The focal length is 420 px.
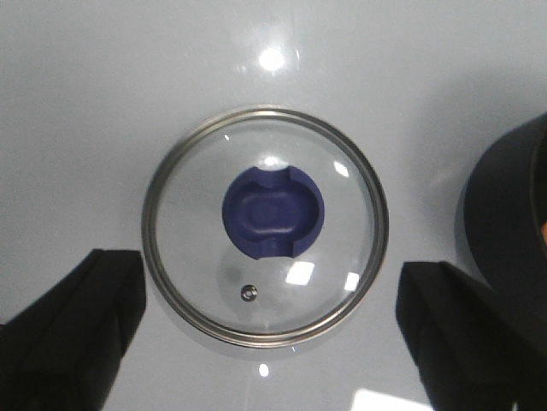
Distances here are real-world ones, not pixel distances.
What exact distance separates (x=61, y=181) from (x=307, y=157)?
177 millimetres

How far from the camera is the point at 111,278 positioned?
9.2 cm

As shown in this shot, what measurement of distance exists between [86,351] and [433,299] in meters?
0.07

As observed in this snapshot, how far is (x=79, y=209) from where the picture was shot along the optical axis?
0.968 feet

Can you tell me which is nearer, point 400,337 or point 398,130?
point 400,337

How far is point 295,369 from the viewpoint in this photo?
28.6 centimetres

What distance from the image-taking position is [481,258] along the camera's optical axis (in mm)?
290

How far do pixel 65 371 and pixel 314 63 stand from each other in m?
0.30

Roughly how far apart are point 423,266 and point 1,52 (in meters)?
0.34

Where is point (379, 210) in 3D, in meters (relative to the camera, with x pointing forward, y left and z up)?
(0.305, -0.076, -0.017)

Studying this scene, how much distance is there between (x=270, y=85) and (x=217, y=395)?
22.4 centimetres

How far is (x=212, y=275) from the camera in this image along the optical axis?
29.2 centimetres

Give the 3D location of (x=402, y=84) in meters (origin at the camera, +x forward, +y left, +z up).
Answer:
(0.334, -0.102, 0.081)

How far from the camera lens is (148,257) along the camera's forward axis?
0.939 ft

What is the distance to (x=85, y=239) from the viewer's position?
0.956 ft

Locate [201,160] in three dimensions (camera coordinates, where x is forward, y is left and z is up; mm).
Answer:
(309, 54, 19)

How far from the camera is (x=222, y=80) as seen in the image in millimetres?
323

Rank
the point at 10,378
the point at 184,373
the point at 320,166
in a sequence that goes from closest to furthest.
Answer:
the point at 10,378, the point at 184,373, the point at 320,166

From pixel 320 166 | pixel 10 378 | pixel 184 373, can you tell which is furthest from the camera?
pixel 320 166

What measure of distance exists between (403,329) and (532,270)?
0.18 m

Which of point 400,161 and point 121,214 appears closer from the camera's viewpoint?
point 121,214

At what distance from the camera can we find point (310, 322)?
0.29 m

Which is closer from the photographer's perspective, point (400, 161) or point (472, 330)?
point (472, 330)
